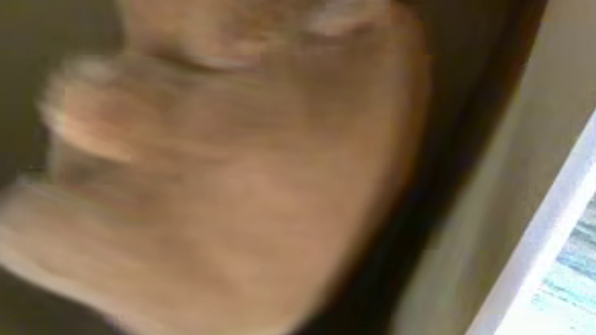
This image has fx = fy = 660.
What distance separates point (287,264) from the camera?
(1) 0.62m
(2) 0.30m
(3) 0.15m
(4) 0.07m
(3) 0.15m
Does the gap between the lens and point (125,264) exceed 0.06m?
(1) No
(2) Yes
(2) Yes
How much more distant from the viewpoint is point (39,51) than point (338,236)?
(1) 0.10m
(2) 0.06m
(2) 0.06m
